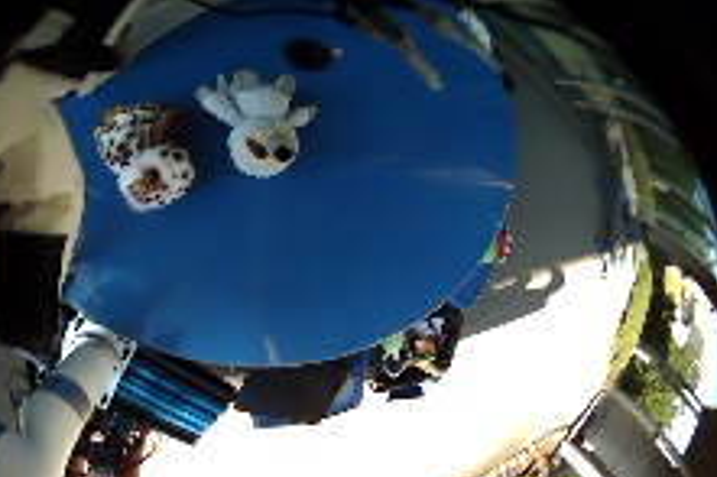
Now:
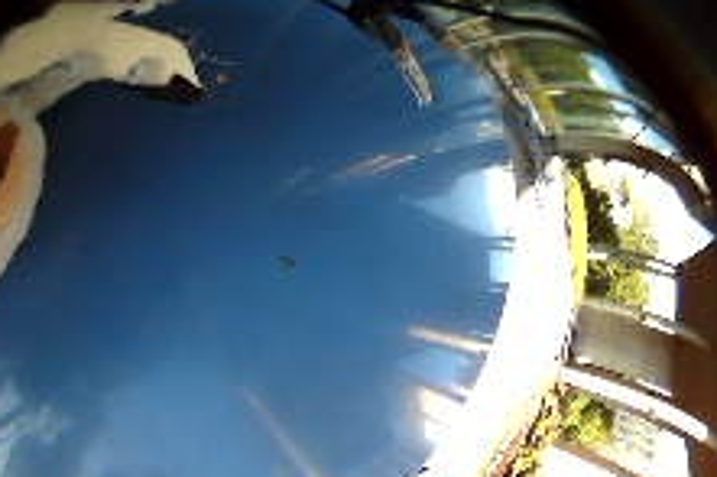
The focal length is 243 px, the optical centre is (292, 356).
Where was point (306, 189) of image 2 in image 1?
[359, 186]
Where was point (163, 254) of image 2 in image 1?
[314, 190]
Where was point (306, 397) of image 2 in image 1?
[337, 252]
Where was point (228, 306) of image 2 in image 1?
[325, 211]
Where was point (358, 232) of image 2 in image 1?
[374, 205]
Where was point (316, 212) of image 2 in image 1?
[360, 194]
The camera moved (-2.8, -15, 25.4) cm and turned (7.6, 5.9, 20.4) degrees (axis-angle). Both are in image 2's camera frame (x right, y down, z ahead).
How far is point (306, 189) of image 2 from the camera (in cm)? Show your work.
Match in image 1: (359, 186)
Lens distortion: too large to triangulate
Estimated depth ~ 10.7 cm
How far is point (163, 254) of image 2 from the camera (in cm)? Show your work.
Match in image 1: (314, 190)
Lens distortion: too large to triangulate
Estimated depth ~ 8.8 cm
